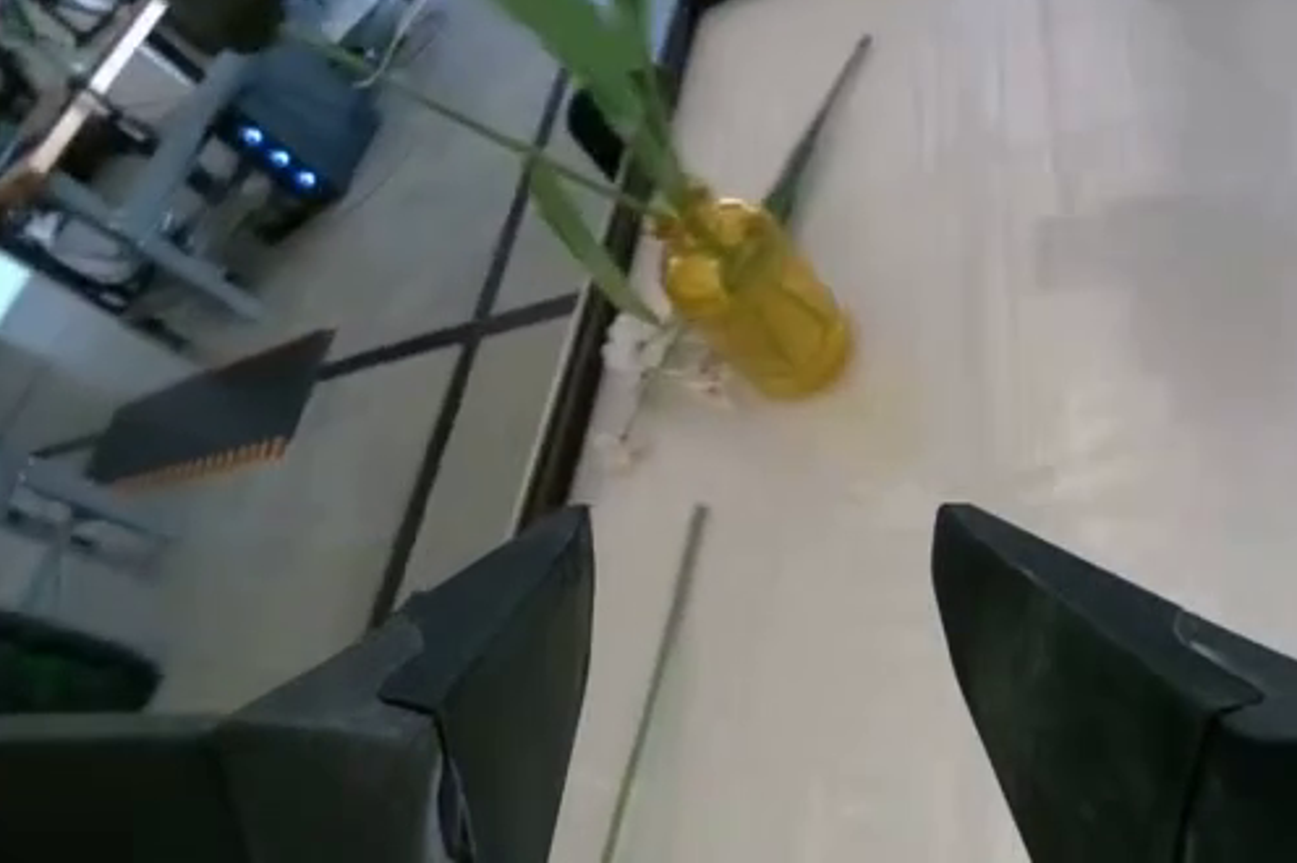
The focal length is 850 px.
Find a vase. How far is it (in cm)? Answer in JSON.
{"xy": [749, 296], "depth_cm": 40.0}
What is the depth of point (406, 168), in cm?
311.1
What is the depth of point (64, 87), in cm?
307.6
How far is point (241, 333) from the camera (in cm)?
319.7
